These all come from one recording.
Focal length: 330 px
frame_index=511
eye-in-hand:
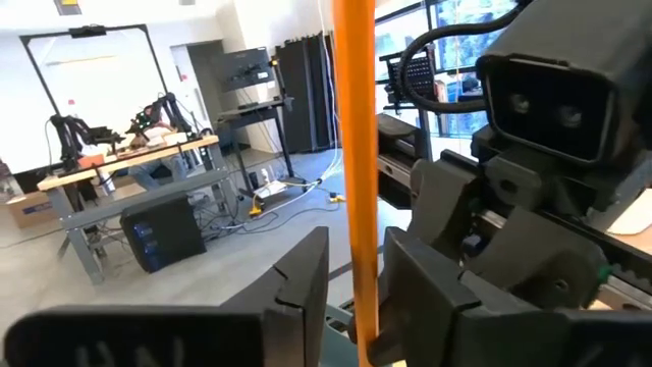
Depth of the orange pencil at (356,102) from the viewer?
Roughly 0.07 m

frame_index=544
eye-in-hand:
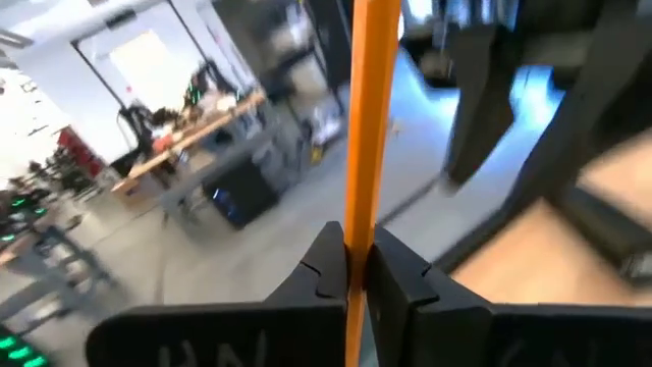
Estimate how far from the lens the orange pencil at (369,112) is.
Roughly 0.07 m

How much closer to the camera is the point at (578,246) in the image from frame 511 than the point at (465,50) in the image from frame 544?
0.06 m

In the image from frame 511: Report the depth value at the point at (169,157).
Roughly 2.79 m

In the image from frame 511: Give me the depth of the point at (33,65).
Roughly 2.89 m

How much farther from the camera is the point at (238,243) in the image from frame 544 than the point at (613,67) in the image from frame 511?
2.59 m

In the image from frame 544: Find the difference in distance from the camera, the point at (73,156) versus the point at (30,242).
Roughly 0.80 m

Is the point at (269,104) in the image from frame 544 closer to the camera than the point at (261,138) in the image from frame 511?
Yes

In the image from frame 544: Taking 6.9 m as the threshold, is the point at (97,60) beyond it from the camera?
No

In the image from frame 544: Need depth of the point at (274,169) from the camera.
Roughly 3.11 m

